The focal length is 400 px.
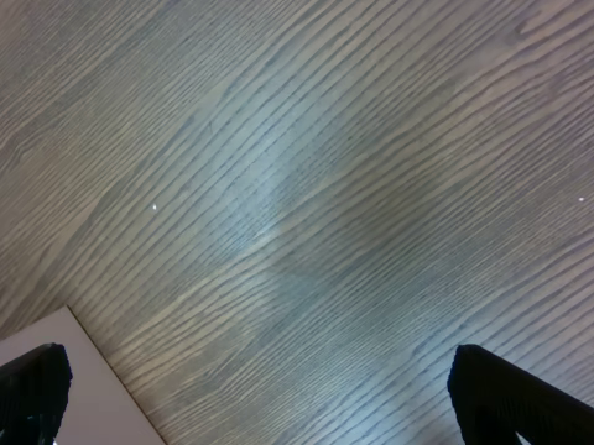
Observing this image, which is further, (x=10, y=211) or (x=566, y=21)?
(x=10, y=211)

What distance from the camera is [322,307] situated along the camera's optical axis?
0.366 m

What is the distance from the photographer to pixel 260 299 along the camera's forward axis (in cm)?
36.7

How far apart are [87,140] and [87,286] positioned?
141 millimetres

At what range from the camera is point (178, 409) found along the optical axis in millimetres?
384

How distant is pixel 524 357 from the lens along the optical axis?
14.38 inches

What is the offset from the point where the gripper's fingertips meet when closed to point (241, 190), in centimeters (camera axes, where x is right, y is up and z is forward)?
(-3.9, 6.3, 26.1)

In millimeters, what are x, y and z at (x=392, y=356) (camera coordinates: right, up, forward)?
(84, -120, 369)

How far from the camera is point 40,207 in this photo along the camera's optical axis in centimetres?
36.3

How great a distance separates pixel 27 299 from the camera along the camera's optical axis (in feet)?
1.234

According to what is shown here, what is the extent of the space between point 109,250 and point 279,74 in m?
0.225

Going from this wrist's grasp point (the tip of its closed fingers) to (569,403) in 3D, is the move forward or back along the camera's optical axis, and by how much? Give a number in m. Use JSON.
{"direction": "back", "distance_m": 0.025}

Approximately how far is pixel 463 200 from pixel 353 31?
167 millimetres

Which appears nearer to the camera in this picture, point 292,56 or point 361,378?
point 292,56

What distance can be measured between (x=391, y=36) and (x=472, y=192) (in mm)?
144

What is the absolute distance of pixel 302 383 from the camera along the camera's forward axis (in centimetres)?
37.6

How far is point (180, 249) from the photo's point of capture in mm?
364

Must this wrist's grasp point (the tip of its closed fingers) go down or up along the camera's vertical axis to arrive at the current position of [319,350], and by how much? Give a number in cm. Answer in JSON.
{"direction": "down", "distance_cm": 8.3}

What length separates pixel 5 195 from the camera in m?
0.363

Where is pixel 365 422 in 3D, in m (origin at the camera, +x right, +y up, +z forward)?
(0.062, -0.185, 0.378)

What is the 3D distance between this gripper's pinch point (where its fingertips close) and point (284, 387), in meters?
0.307

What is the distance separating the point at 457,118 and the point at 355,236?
127 millimetres

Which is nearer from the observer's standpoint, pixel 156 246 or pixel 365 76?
pixel 365 76

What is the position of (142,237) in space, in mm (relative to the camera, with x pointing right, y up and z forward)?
(-145, -15, 364)

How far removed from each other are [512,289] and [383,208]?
12.9 centimetres
